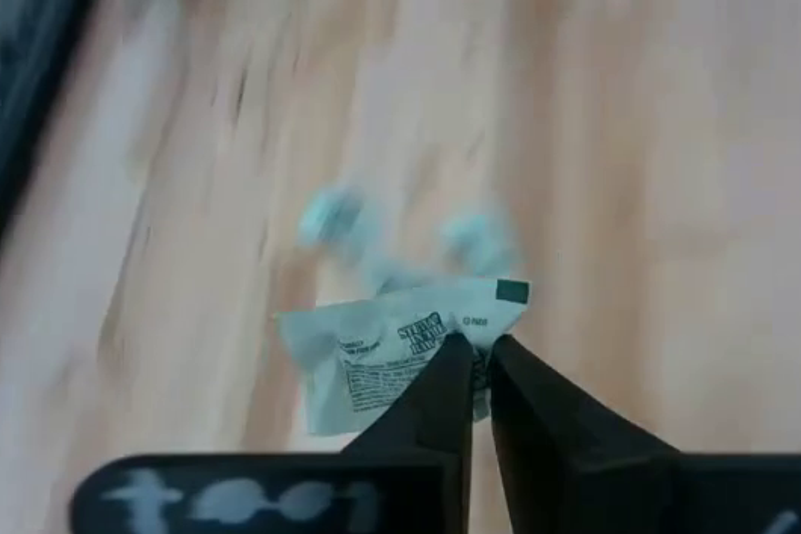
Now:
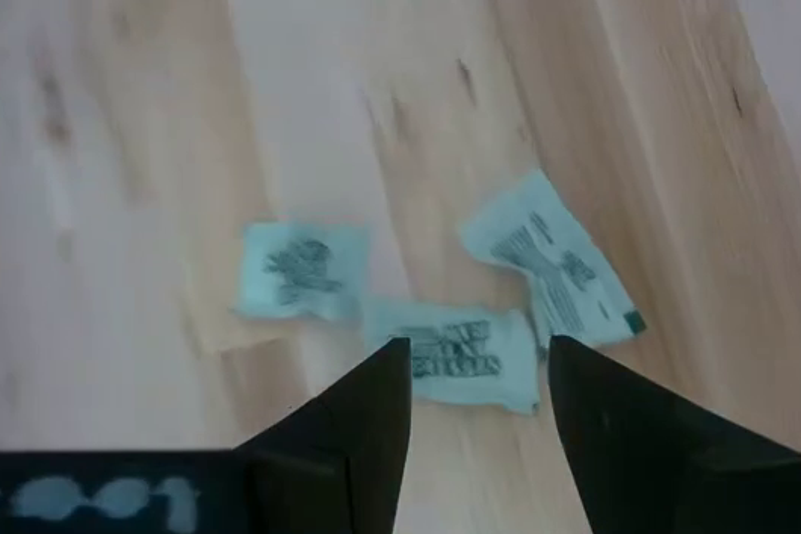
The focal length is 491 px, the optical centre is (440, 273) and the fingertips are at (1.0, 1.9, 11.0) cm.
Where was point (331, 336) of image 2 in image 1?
[340, 265]
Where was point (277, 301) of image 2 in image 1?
[318, 237]
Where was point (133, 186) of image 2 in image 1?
[263, 152]
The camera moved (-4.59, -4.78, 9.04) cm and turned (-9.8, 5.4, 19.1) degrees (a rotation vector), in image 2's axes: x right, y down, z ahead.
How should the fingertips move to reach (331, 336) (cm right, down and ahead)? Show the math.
Same point in image 1: (340, 265)
Lens distortion: small
Corrected for the turn = (340, 265) rotated by (9.8, -5.4, -19.1) degrees = (279, 223)
Disparity in y = 223 - 336 = -113 px
Pixels from centre = 223 - 273 = -50 px
Depth = (focal length · move down - pixels from centre · move ahead) / disparity = (491 · (-4.78) - (-50) · 9.04) / (-113) = (-2346.98 - (-452)) / (-113) = -1894.98 / (-113) = 16.8 cm
Right of the camera = (x - centre x) · depth / focal length = (331 - 440) · 16.8 / 491 = -3.7 cm
Down from the camera = (y - centre y) · depth / focal length = (336 - 273) · 16.8 / 491 = 2.2 cm
Offset = (right, down, depth) - fingertips = (-3.7, 2.2, 16.8) - (1.0, 1.9, 11.0) = (-4.7, 0.3, 5.8) cm
Between the fingers? no
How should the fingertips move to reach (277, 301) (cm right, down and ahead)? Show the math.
Same point in image 1: (318, 237)
Lens distortion: small
Corrected for the turn = (318, 237) rotated by (9.8, -5.4, -19.1) degrees = (246, 202)
Disparity in y = 202 - 301 = -99 px
Pixels from centre = 202 - 273 = -71 px
Depth = (focal length · move down - pixels from centre · move ahead) / disparity = (491 · (-4.78) - (-71) · 9.04) / (-99) = (-2346.98 - (-641.84)) / (-99) = -1705.14 / (-99) = 17.2 cm
Right of the camera = (x - centre x) · depth / focal length = (277 - 440) · 17.2 / 491 = -5.7 cm
Down from the camera = (y - centre y) · depth / focal length = (301 - 273) · 17.2 / 491 = 1.0 cm
Offset = (right, down, depth) - fingertips = (-5.7, 1.0, 17.2) - (1.0, 1.9, 11.0) = (-6.7, -0.9, 6.2) cm
Between the fingers? no
